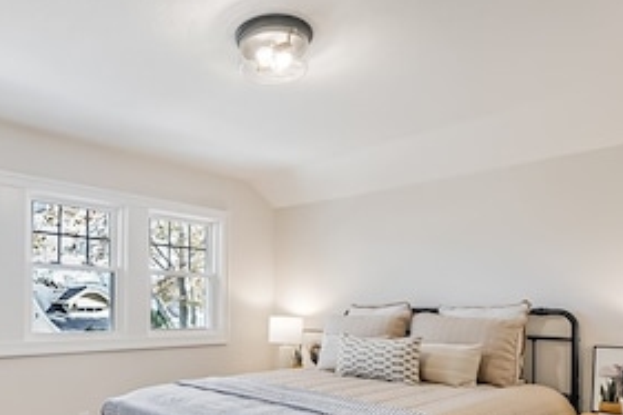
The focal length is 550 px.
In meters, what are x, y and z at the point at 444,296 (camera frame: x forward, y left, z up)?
(4.06, -0.91, -0.67)

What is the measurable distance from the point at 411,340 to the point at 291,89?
1.62 meters

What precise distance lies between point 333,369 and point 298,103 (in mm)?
1701

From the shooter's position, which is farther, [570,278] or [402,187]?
[402,187]

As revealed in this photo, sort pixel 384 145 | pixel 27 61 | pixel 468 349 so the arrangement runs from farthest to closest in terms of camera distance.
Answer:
pixel 384 145 > pixel 468 349 > pixel 27 61

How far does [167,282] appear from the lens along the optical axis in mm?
4376

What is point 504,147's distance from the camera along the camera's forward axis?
385 centimetres

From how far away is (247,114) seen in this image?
3461 millimetres

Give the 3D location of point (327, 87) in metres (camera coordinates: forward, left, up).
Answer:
(3.14, -0.05, 0.61)

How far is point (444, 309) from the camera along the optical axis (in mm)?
3960

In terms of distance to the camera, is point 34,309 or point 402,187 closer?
point 34,309

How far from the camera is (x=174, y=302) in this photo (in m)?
4.39

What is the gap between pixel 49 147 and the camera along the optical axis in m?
3.57

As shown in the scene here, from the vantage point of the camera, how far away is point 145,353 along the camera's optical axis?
3960 millimetres

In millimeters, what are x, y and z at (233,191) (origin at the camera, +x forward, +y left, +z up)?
(4896, 729, 112)

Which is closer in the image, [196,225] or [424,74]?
[424,74]

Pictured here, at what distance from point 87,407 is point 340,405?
2.13 metres

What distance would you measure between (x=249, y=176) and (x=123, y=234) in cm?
133

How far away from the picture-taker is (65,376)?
3.41 metres

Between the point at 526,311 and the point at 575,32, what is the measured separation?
5.44ft

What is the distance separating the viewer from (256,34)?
235 centimetres

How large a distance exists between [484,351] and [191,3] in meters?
2.46

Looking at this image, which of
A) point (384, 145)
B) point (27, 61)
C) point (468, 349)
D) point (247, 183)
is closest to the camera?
point (27, 61)
